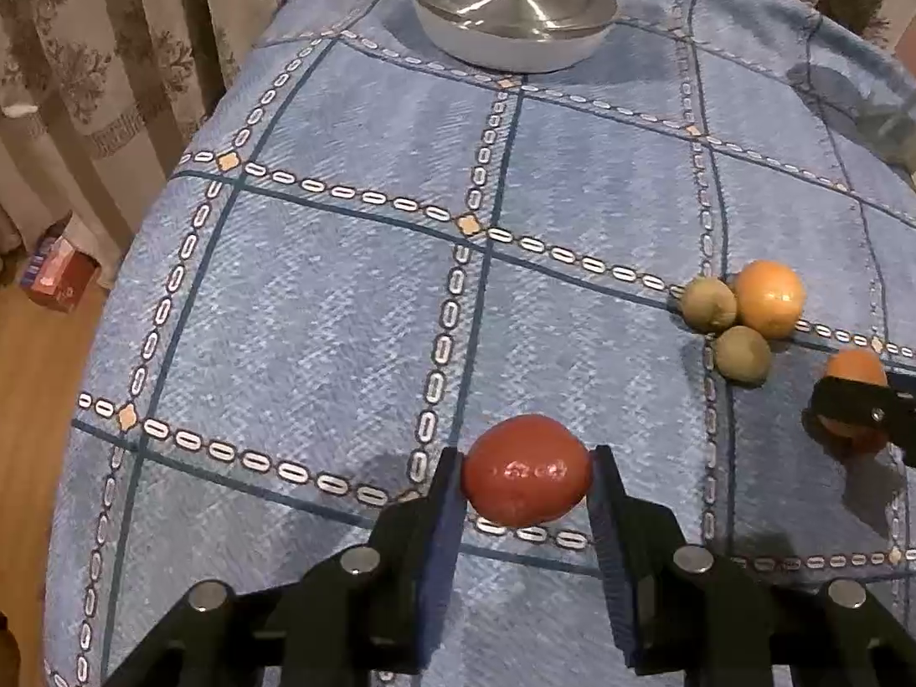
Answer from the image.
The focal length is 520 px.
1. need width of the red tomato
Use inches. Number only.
1.2
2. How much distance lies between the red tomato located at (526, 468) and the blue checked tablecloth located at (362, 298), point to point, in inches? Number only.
5.1
